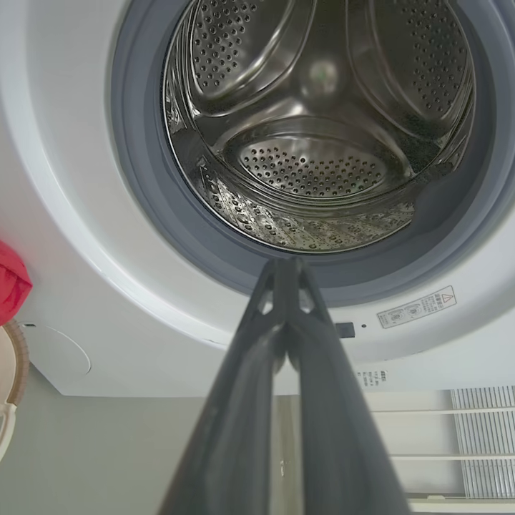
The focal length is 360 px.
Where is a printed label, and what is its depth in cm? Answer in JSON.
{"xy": [438, 301], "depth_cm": 36.8}
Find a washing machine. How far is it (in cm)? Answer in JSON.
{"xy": [476, 149], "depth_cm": 29.1}
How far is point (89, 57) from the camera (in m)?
0.28
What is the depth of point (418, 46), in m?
0.55
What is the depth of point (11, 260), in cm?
35.9
